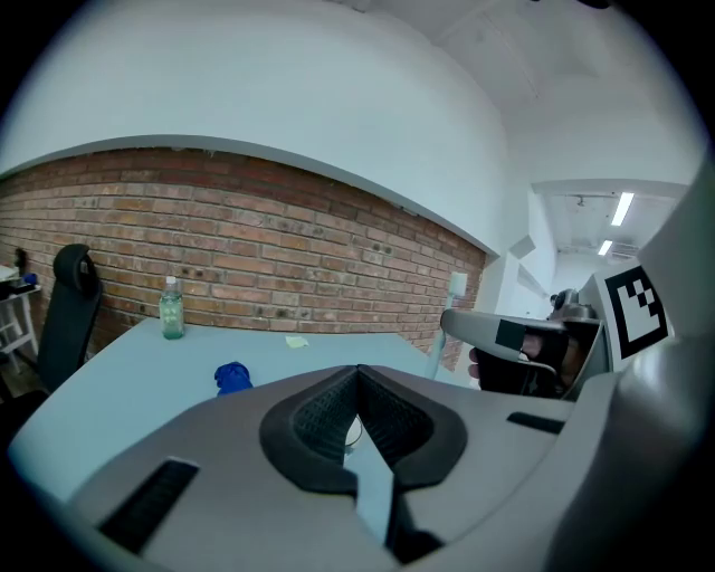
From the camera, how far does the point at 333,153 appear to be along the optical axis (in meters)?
0.521

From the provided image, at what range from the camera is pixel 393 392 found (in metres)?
0.073

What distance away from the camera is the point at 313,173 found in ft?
2.062

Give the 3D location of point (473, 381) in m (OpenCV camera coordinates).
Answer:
(1.096, 0.925, 1.294)

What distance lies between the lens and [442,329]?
15.1cm

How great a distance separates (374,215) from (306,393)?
2.708ft

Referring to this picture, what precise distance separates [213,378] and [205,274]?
41.0 centimetres

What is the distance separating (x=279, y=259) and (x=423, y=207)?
2.274ft

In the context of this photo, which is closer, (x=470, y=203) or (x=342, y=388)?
(x=342, y=388)

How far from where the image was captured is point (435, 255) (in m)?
1.020

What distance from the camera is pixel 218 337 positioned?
513 mm

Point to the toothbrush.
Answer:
(451, 296)

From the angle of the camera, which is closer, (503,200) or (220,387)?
(220,387)

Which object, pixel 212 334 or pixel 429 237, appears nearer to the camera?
pixel 212 334

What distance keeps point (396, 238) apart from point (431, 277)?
38.4 centimetres

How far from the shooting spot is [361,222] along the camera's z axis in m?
0.767

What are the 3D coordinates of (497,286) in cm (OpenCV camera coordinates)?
(121.7, 1.8, 122.6)

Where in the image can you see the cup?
(353, 432)

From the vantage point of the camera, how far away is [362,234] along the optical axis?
78.0 centimetres
